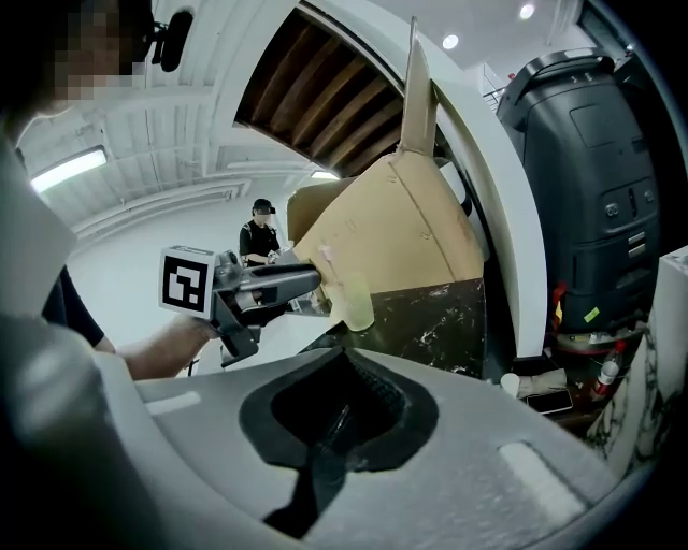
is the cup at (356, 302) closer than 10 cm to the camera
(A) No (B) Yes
(A)
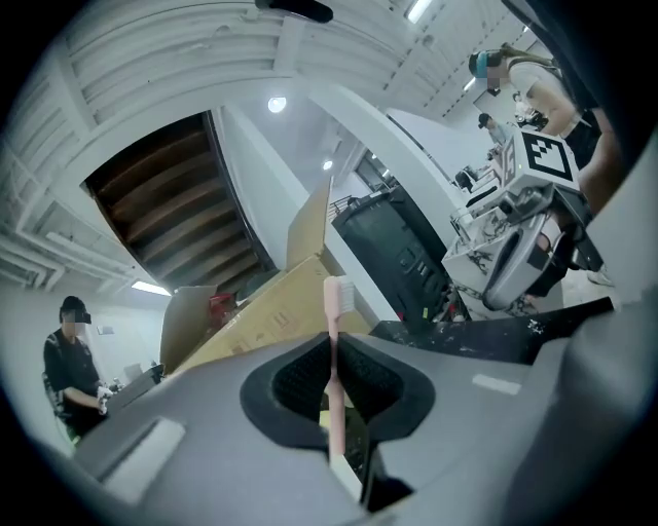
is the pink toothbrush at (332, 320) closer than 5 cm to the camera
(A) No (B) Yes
(A)
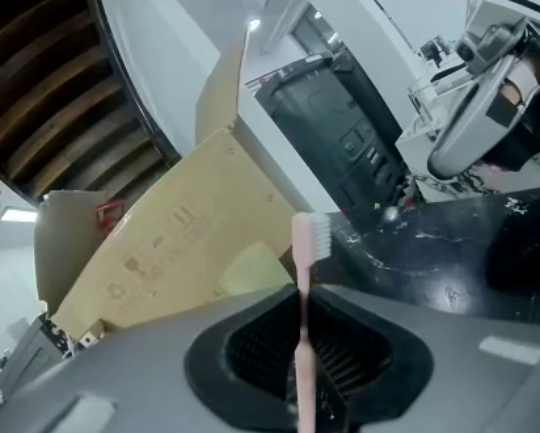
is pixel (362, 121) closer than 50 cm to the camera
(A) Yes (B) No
(B)
